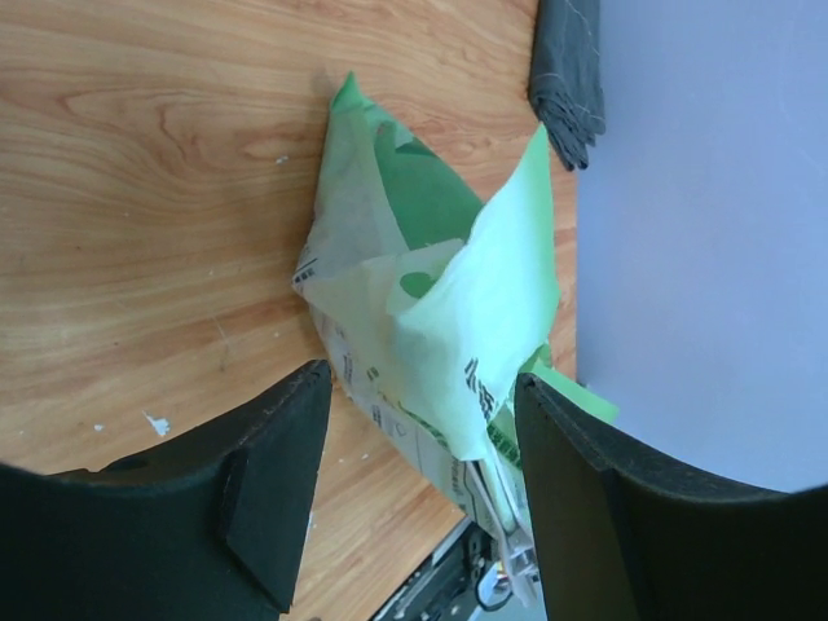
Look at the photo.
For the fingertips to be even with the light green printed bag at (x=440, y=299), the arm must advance 3cm.
